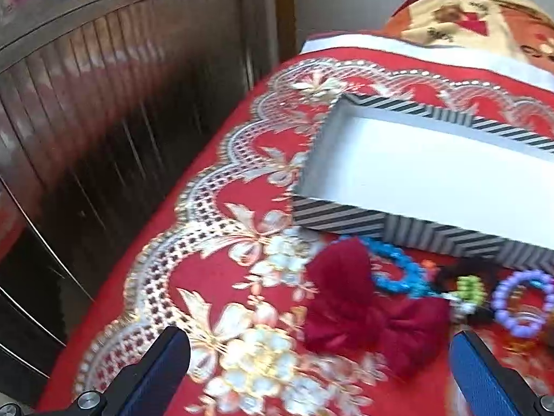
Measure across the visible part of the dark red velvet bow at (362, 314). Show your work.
Physical span ≈ 10.6 cm
Edge pixels: (307, 276), (430, 361)
Apparent span = √((430 − 307)² + (361 − 276)²) = 150 px
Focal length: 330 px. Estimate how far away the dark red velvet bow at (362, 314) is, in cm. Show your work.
Depth = focal length × physical span / apparent span = 330 × 10.6 / 150 = 23.3 cm
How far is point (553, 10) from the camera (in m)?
0.55
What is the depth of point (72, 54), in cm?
24.8
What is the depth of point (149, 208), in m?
0.48
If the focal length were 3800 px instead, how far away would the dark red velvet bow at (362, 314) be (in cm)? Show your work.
Depth = focal length × physical span / apparent span = 3800 × 10.6 / 150 = 268.5 cm
